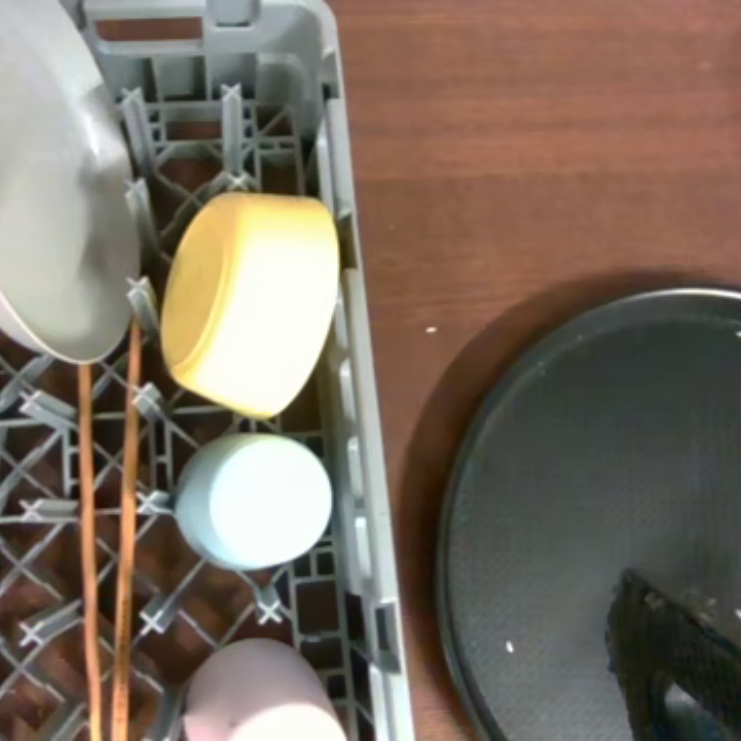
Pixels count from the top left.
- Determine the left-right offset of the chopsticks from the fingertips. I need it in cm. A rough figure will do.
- Left by 9 centimetres.
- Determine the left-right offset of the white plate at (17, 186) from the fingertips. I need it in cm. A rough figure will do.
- Left by 14 centimetres.
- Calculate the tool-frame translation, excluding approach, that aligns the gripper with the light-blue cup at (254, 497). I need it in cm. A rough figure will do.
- Go 2 centimetres to the left and 11 centimetres down.
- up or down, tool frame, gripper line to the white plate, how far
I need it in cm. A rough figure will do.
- Up by 1 centimetre.
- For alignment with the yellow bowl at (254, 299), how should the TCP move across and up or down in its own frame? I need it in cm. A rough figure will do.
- The in-plane displacement from the gripper axis to the yellow bowl at (254, 299) amounts to 2 centimetres to the left and 3 centimetres down.
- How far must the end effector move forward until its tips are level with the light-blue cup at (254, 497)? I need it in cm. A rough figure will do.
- Around 17 centimetres.
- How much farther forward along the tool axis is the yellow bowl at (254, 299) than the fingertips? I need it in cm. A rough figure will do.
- Around 21 centimetres.
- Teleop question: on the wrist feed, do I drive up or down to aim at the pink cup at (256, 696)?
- Down.
